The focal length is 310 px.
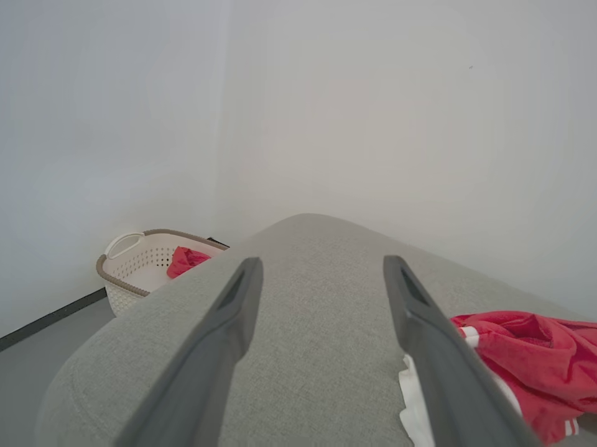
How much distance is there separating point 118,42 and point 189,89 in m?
0.19

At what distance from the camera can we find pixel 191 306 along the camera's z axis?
34.4 cm

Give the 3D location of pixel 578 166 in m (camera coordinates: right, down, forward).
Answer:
(0.545, -0.111, 0.528)

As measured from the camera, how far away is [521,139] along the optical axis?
55.4 cm

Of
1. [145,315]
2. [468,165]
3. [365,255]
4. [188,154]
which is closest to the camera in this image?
[145,315]

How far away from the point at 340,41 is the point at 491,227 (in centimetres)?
52.7

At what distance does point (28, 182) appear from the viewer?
1.801 ft

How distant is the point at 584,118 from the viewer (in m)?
0.49

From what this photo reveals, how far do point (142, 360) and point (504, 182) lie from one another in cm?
68.7

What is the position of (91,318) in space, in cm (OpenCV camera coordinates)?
(-45.7, 21.1, 71.0)

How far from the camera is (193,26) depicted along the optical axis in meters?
0.69

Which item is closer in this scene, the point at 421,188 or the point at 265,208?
the point at 421,188

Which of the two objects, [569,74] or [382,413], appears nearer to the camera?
[382,413]

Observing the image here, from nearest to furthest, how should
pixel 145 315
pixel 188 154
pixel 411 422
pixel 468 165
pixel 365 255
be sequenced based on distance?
1. pixel 411 422
2. pixel 145 315
3. pixel 365 255
4. pixel 468 165
5. pixel 188 154

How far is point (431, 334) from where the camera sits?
71mm

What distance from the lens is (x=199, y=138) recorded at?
84.9 cm

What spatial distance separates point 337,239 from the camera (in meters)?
0.49

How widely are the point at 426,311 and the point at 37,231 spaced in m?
0.73

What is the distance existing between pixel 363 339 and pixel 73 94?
0.63 m

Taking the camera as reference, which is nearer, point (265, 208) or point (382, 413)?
point (382, 413)

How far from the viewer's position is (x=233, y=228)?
1006 mm

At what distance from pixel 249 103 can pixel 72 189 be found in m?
0.43

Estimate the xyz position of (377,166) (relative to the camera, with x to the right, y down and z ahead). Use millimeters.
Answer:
(189, -135, 706)
